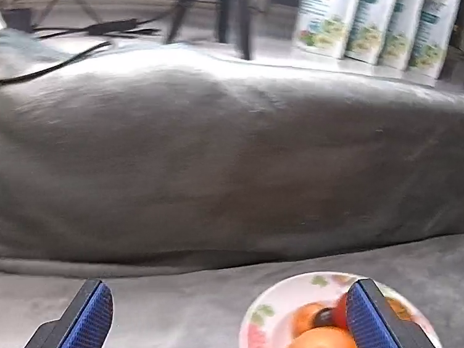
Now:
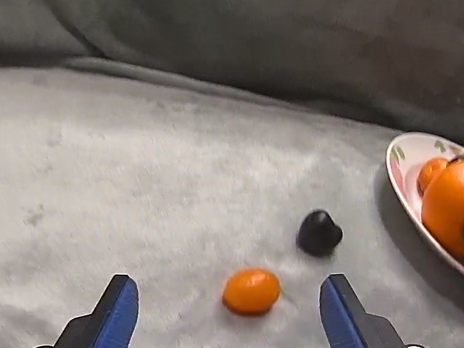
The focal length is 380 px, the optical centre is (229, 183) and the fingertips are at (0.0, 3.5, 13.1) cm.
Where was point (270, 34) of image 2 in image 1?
[117, 220]
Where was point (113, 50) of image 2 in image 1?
out of view
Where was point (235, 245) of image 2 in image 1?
out of view
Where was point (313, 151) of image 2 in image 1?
[176, 327]
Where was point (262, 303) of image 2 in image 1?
out of view
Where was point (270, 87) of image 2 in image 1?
[140, 256]
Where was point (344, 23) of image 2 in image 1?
[185, 193]
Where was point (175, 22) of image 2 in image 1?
[33, 221]
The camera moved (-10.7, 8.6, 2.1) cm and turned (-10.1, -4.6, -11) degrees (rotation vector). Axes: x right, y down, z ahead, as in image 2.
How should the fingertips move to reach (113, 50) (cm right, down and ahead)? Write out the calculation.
In image 1: out of view, so can't triangulate
Depth ≈ 32.3 cm
Right of the camera ≈ -10.7 cm
Down from the camera ≈ -12.2 cm
Offset = (right, down, depth) − fingertips = (-10.7, -12.2, 32.3) − (0.0, 3.5, 13.1) = (-10.7, -15.7, 19.2) cm
Between the fingers? no
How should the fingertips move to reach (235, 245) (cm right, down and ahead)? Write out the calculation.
In image 1: out of view, so can't triangulate
Depth ≈ 22.4 cm
Right of the camera = (x − centre x) × depth / focal length = (235 − 229) × 22.4 / 380 = 0.4 cm
Down from the camera = (y − centre y) × depth / focal length = (245 − 183) × 22.4 / 380 = 3.7 cm
Offset = (right, down, depth) − fingertips = (0.4, 3.7, 22.4) − (0.0, 3.5, 13.1) = (0.4, 0.2, 9.3) cm
Between the fingers? no
